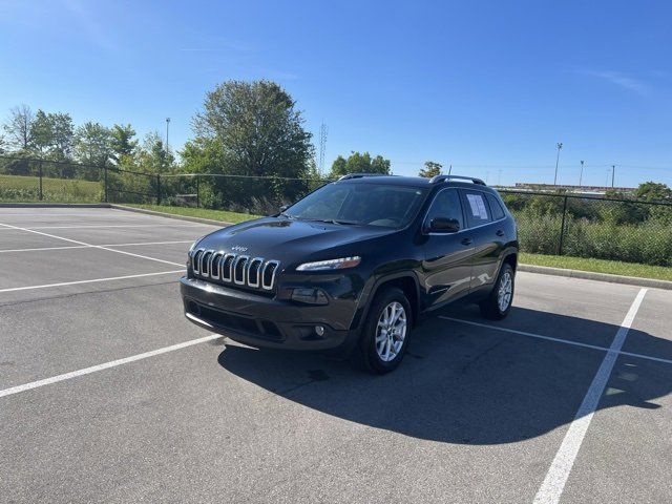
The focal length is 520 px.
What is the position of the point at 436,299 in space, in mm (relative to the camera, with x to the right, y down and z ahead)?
(1027, 489, 5309)

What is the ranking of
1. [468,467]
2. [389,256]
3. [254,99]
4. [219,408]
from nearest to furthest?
[468,467], [219,408], [389,256], [254,99]

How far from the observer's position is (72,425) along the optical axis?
341 cm

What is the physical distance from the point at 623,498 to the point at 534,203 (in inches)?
627

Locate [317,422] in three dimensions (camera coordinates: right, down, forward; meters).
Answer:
(-0.13, 1.21, 3.67)

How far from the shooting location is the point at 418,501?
279cm

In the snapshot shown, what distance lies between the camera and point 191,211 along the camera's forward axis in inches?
890

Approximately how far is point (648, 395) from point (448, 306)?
1975mm

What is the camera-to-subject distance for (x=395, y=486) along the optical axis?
291 centimetres

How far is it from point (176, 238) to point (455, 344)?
1017cm

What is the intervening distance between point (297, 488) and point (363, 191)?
3.60m

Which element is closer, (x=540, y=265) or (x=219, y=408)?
(x=219, y=408)

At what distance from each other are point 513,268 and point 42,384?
5956 mm

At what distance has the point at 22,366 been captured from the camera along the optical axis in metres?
4.33

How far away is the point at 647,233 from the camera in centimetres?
1373

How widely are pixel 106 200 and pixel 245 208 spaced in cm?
714

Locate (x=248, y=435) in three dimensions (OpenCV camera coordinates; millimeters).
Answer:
(-578, 1209, 3420)

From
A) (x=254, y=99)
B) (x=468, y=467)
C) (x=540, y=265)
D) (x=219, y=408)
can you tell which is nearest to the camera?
(x=468, y=467)

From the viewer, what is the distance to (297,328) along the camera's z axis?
13.1 feet

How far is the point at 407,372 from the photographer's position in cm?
475

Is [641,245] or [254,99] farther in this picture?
[254,99]

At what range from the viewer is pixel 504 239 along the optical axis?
6898 mm

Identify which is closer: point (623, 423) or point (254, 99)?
point (623, 423)
